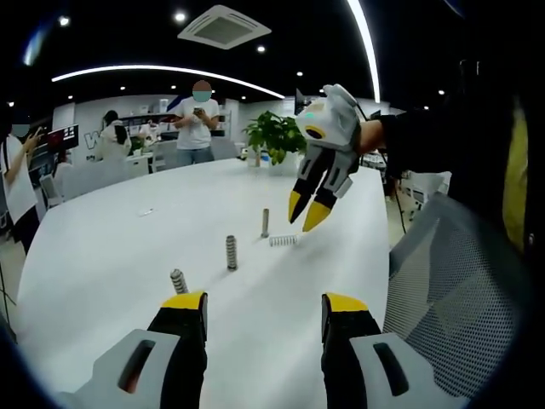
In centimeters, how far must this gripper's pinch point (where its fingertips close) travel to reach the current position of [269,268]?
16.2

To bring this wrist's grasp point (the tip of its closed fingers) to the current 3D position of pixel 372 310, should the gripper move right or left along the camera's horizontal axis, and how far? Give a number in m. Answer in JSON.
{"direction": "right", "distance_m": 0.138}

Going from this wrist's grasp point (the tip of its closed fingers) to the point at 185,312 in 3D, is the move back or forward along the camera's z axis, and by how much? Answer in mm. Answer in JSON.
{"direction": "back", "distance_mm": 40}

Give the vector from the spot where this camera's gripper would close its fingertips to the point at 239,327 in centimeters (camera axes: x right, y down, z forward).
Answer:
(-3.7, 7.5, 5.8)

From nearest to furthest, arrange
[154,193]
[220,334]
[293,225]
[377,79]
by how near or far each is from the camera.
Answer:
[220,334]
[293,225]
[154,193]
[377,79]

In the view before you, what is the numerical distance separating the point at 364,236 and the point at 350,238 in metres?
0.040

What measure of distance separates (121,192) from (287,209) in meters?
0.730

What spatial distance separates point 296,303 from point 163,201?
1.684ft

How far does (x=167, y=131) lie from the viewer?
180.10 inches

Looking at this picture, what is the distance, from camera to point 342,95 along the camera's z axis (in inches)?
6.70

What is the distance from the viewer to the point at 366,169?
1.508 meters

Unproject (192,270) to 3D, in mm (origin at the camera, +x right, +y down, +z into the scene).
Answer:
(-120, 93, 256)

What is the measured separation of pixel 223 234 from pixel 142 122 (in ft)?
19.737

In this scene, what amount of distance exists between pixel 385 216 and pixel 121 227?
29.92 inches

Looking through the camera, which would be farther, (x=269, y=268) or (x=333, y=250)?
(x=333, y=250)

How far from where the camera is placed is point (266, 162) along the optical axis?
1205mm

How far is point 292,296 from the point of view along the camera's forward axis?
0.223m

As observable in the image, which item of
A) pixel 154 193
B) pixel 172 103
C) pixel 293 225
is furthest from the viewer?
pixel 172 103

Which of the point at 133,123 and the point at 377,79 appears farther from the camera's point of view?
the point at 133,123

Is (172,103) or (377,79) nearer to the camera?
(377,79)

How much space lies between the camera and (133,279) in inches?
8.26

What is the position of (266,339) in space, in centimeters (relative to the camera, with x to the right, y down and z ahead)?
(-0.3, 14.0, 16.1)

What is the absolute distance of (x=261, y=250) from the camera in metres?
0.318

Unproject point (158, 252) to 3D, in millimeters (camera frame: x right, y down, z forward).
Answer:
(-205, 76, 284)

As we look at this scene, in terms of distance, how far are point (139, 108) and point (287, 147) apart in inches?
230.28

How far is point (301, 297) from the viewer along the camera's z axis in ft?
0.721

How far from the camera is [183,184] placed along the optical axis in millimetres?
709
